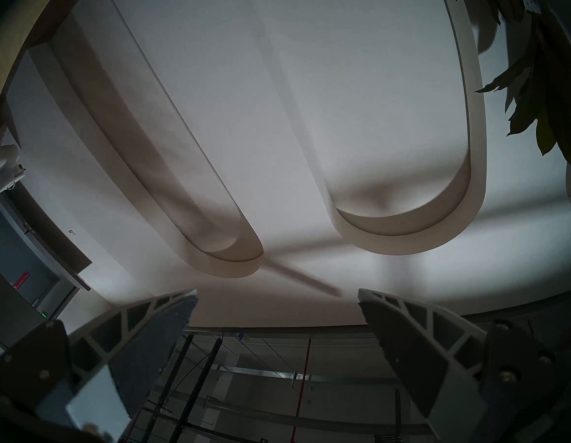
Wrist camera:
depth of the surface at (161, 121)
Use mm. Approx. 1367 mm.
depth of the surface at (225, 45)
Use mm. Approx. 898 mm.
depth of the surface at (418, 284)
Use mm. Approx. 1545 mm.
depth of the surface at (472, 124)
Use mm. Approx. 996 mm.
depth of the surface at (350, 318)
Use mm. Approx. 1980 mm.
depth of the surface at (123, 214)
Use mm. Approx. 1698 mm.
